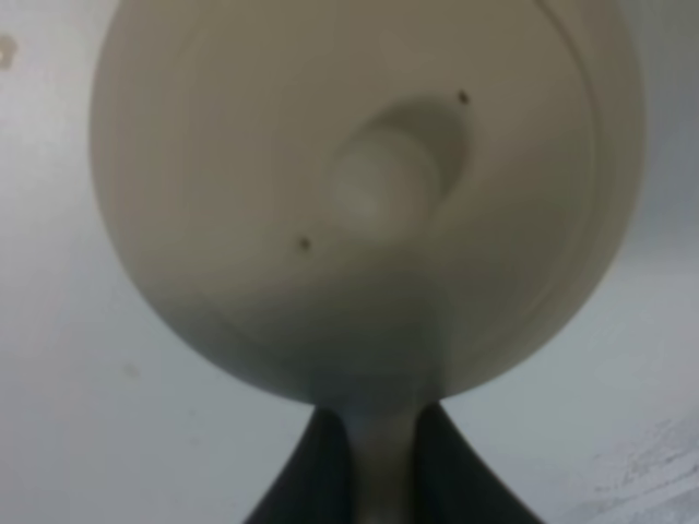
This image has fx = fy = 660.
depth to point (694,161) (centimeters) = 16
point (106,52) camera depth (centimeters) = 15
point (649,479) z-depth (centimeters) = 21
depth reading for point (192,477) (centimeters) = 21
distance from camera to point (513,444) (centimeters) = 21
